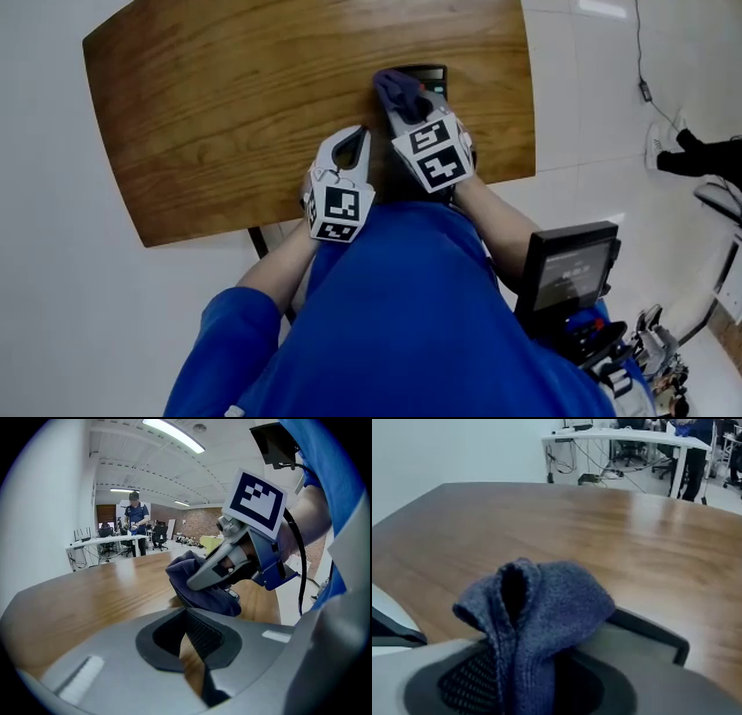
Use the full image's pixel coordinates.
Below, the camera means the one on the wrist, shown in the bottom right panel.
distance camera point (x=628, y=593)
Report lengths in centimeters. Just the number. 19.2
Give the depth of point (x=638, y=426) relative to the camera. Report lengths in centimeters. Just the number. 212.6
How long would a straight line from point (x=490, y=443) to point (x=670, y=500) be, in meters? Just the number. 0.907
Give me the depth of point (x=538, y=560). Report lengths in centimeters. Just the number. 23.9
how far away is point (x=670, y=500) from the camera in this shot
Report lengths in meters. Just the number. 0.335
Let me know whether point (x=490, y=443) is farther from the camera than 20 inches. yes
